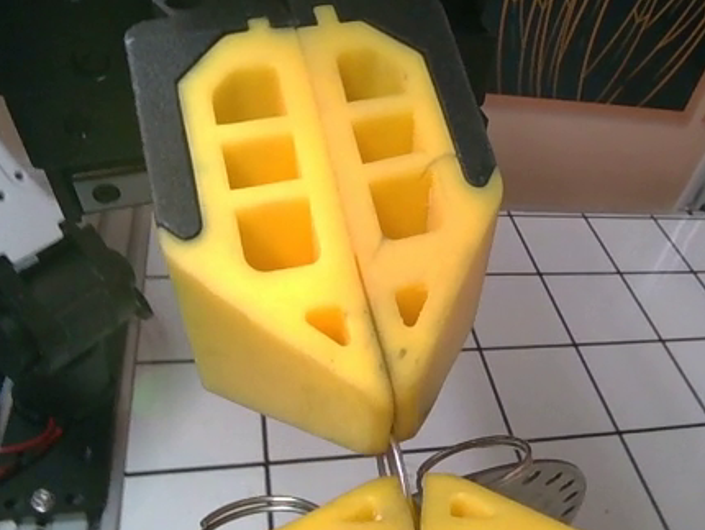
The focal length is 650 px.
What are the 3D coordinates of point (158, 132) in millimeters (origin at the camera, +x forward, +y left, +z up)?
(95, 27, 19)

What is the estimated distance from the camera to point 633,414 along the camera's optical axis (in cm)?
56.0

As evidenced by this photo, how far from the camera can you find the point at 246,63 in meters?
0.101

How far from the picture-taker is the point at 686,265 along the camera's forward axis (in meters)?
0.735

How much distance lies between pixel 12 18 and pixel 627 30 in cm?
73.3

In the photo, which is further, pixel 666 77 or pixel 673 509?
pixel 666 77

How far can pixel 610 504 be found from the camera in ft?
1.608

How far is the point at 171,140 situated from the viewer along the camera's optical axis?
94 millimetres

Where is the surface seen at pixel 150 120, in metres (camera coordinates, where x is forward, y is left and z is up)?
(0.095, 0.029, 0.021)

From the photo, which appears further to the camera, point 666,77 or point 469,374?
point 666,77

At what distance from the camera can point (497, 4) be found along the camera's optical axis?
0.669m

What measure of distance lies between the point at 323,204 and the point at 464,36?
77mm

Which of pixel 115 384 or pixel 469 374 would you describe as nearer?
pixel 115 384

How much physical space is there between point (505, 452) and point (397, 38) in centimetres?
46.6

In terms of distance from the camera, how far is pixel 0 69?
0.120 m

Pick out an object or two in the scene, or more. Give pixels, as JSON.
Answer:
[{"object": "keyring", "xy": [486, 453]}]

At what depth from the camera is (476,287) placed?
0.099 m
